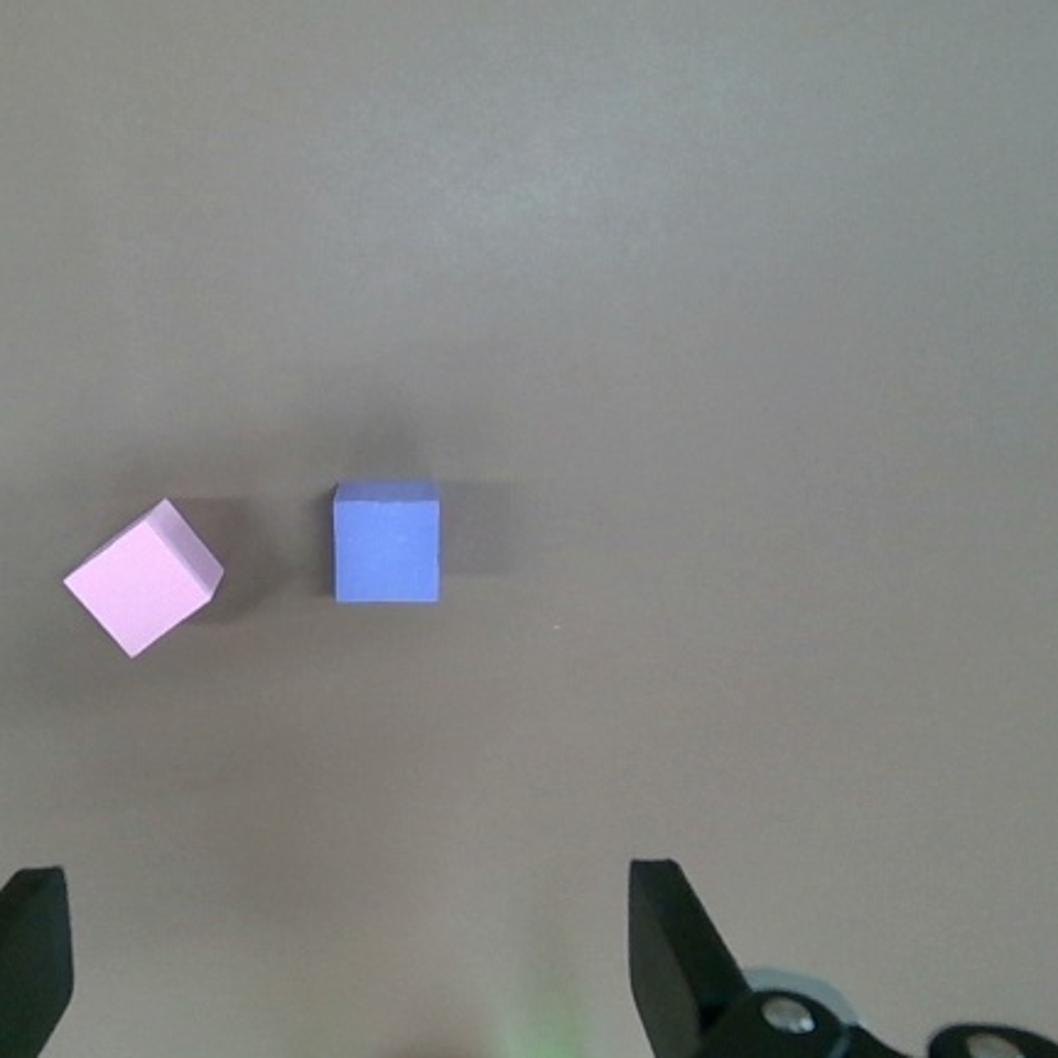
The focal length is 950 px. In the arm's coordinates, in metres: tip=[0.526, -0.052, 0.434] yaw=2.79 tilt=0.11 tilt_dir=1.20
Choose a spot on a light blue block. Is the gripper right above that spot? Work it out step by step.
Light blue block: at (384, 519)
Spot straight below the gripper: (389, 468)
Gap right in the picture ≈ -0.003 m
Gap up in the picture ≈ -0.019 m
Picture right, in the arm's axes = (cos(yaw), sin(yaw)) = (cos(2.79), sin(2.79)) = (-0.939, 0.344)
Picture up, in the arm's axes = (-sin(yaw), cos(yaw)) = (-0.344, -0.939)
Move = gap right × picture right + gap up × picture up = -0.003 × (-0.939, 0.344) + (-0.019) × (-0.344, -0.939) = (0.009, 0.017) m
Target = tip + move = (0.526, -0.052) + (0.009, 0.017) = (0.535, -0.035) m
Length of the move = √(0.009² + 0.017²) = 0.019 m
Lined up (within 0.02 m)? 0.019 < 0.02, so yes
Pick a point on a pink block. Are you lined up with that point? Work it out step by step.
Pink block: at (153, 578)
Spot straight below the gripper: (389, 468)
Gap right in the picture ≈ -0.135 m
Gap up in the picture ≈ -0.051 m
Picture right, in the arm's axes = (cos(yaw), sin(yaw)) = (cos(2.79), sin(2.79)) = (-0.939, 0.344)
Picture up, in the arm's axes = (-sin(yaw), cos(yaw)) = (-0.344, -0.939)
Move = gap right × picture right + gap up × picture up = -0.135 × (-0.939, 0.344) + (-0.051) × (-0.344, -0.939) = (0.144, 0.001) m
Target = tip + move = (0.526, -0.052) + (0.144, 0.001) = (0.670, -0.051) m
Length of the move = √(0.144² + 0.001²) = 0.144 m
Lined up (within 0.02 m)? 0.144 ≥ 0.02, so no
